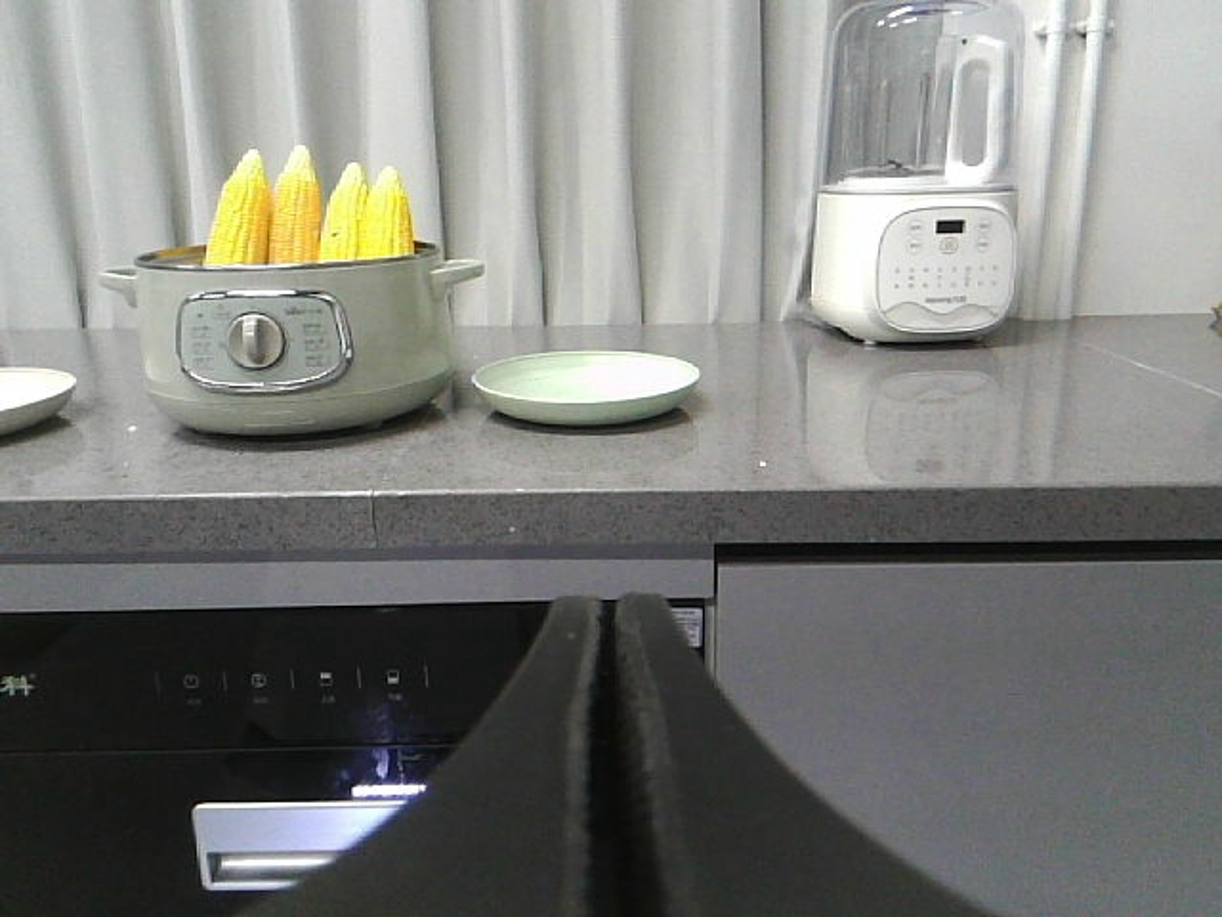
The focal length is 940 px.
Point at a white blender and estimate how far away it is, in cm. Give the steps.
Pixel: (913, 262)
Edge pixels: (823, 170), (1010, 173)
Span in the image = √((1010 - 823)² + (173 - 170)²) = 187 px
Actual span ≈ 21.2 cm
Depth = focal length · actual span / span in the image = 940 · 21.2 / 187 = 106.6 cm
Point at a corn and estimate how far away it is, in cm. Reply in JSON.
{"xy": [243, 209], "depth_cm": 81.5}
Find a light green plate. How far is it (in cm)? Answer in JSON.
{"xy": [566, 377], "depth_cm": 87.4}
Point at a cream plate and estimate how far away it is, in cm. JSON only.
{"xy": [23, 381], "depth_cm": 84.9}
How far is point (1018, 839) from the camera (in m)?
0.703
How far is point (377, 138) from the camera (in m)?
1.161
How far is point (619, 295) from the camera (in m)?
1.214
